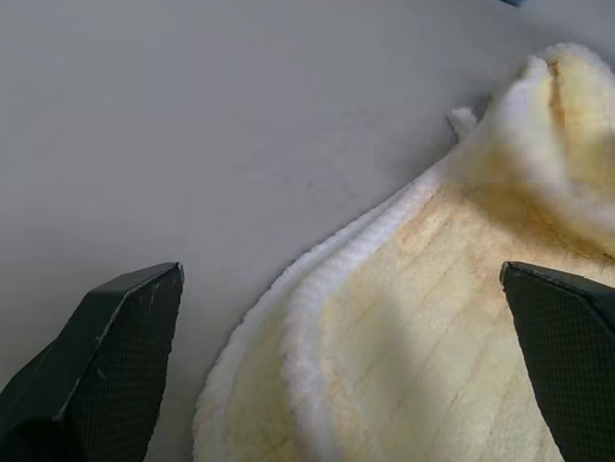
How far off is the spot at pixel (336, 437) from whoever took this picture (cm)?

The spot at pixel (336, 437) sits about 10.4 centimetres away.

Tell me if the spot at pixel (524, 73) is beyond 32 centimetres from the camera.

No.

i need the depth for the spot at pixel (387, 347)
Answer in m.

0.134 metres.

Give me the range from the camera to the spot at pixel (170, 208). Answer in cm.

16.9 centimetres.

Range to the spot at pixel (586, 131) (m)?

I'd say 0.198 metres.

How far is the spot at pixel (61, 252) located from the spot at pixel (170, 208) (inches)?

Roughly 1.6 inches.

